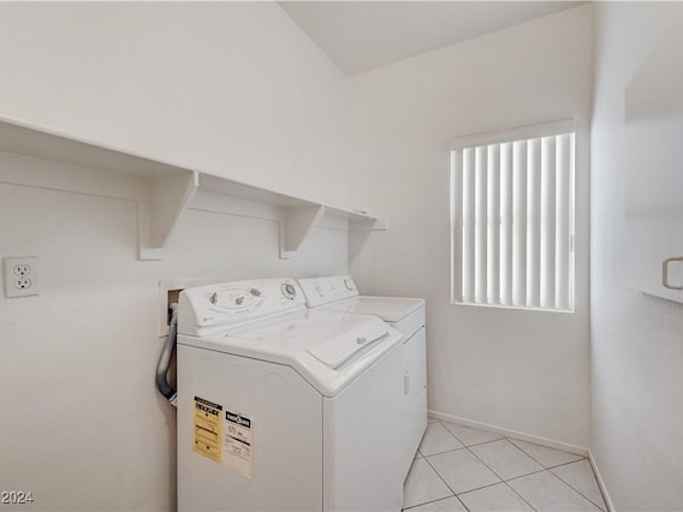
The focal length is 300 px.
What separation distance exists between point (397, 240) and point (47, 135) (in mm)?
2059

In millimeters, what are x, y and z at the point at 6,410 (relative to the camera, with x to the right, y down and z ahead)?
(-935, 432, 859)

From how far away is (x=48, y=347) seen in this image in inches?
36.9

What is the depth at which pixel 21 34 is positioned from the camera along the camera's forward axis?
0.87m

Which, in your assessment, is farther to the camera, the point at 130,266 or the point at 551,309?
the point at 551,309

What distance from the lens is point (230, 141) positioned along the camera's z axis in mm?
1538

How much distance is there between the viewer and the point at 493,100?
207 cm

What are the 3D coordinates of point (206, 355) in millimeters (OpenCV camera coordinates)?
(-488, 359, 1091)

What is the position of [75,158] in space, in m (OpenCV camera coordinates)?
(-0.81, -0.30, 0.93)

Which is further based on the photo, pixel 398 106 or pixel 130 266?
pixel 398 106

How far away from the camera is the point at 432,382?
2.26 meters

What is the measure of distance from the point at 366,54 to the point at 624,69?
1.73 metres

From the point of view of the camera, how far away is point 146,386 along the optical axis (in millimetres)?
1180

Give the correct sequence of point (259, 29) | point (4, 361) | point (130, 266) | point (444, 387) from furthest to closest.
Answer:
point (444, 387) → point (259, 29) → point (130, 266) → point (4, 361)

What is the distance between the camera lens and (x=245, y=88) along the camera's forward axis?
1636mm

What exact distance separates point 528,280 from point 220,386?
1959mm

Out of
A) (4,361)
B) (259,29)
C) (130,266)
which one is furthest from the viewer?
(259,29)

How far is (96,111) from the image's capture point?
1.03 m

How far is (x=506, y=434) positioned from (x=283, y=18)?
314 centimetres

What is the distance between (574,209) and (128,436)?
2.55 metres

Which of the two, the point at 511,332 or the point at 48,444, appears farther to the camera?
the point at 511,332

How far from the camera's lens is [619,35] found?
125cm

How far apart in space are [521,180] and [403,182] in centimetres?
84
